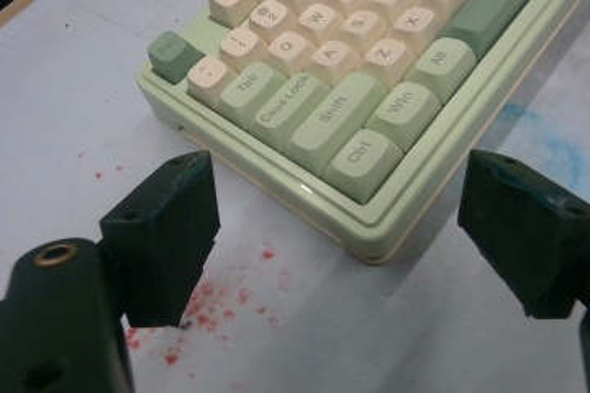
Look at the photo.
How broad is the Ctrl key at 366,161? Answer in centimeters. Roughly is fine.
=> 2
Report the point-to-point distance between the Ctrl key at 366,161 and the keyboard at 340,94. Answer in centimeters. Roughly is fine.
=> 3
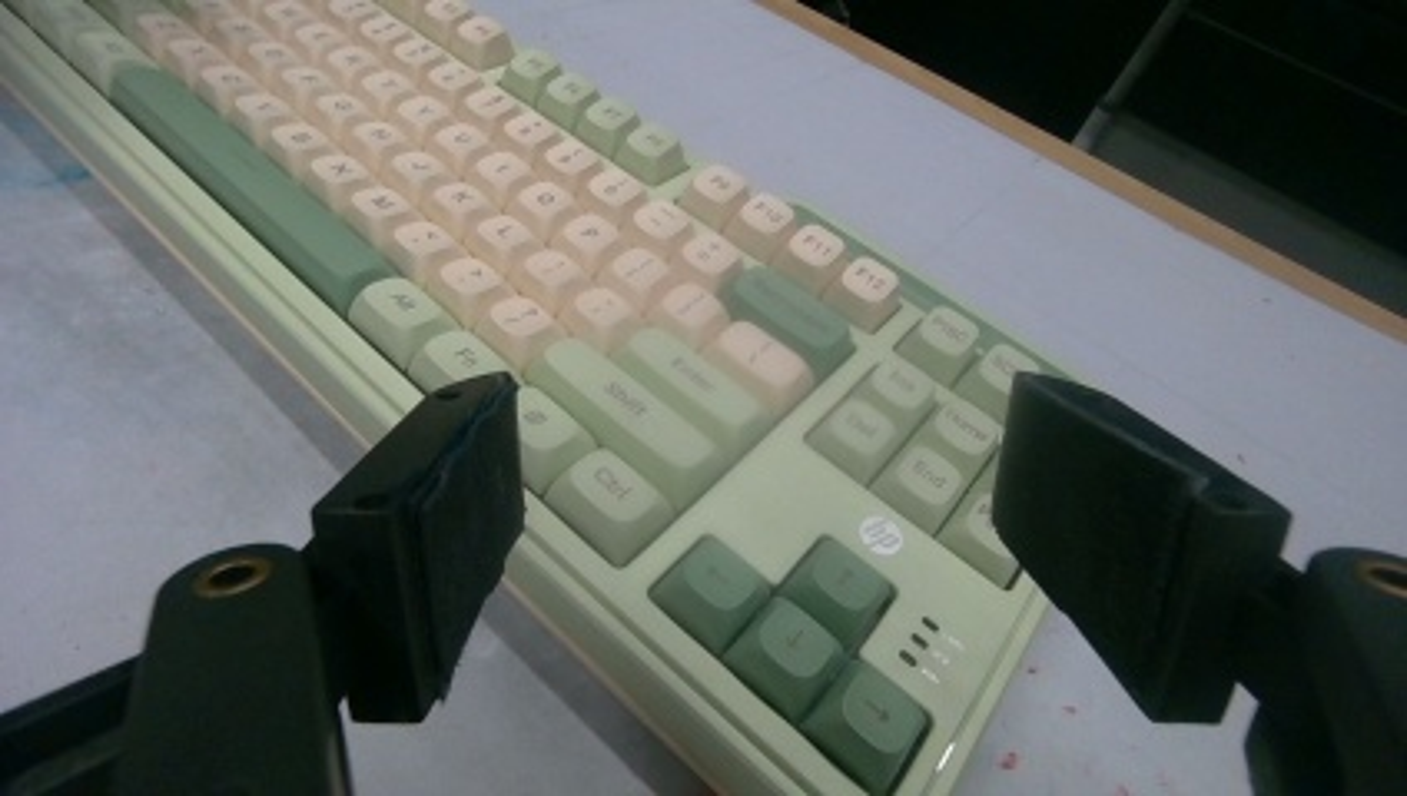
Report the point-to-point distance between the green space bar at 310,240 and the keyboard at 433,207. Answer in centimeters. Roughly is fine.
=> 3
